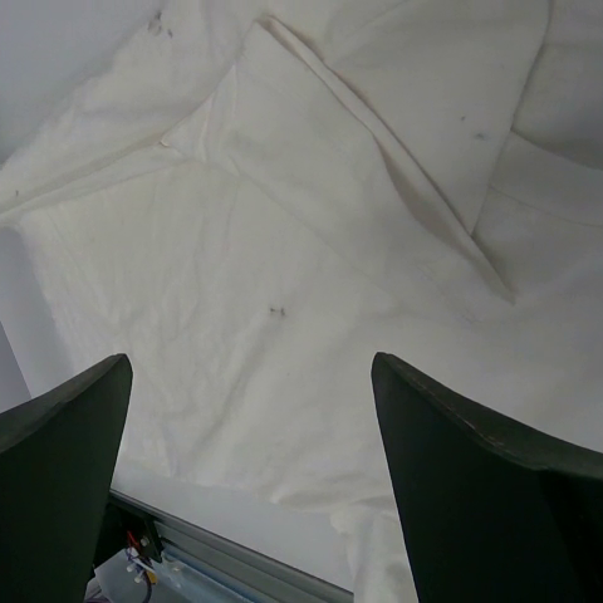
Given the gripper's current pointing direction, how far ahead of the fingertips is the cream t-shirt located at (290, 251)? 13.1 cm
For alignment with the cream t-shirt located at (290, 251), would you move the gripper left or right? right
